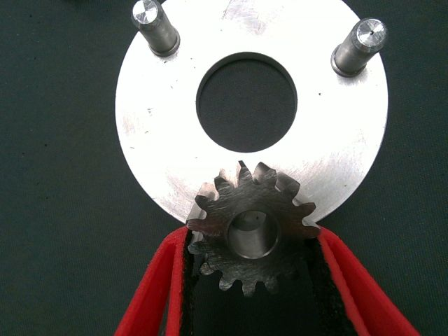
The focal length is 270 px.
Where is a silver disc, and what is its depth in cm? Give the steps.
Pixel: (327, 150)
Opposite edges: (116, 110), (386, 110)
Size in pixels = 386 - 116 = 270 px
Physical size ≈ 13.3 cm
Depth = focal length × physical size / size in pixels = 270 × 13.3 / 270 = 13.3 cm
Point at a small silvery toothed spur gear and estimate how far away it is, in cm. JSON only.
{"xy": [259, 224], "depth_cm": 9.3}
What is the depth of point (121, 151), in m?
0.146
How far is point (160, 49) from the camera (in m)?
0.134
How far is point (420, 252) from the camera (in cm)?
13.2
